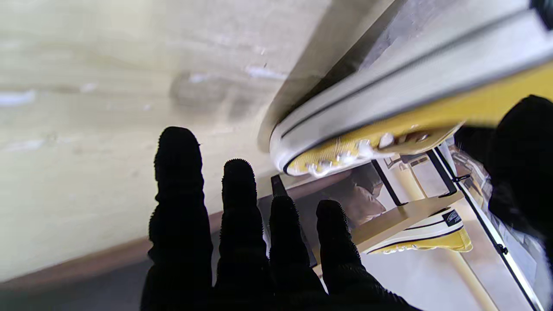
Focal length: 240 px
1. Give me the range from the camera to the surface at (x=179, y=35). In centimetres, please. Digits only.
9.2
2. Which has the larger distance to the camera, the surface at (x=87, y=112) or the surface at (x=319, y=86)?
surface at (x=319, y=86)
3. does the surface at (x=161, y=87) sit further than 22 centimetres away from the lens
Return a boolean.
False
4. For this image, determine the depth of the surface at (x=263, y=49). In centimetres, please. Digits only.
11.9
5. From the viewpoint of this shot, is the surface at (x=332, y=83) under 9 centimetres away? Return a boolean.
False
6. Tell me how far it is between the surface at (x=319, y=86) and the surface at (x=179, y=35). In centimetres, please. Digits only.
11.4
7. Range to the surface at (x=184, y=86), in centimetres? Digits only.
11.8
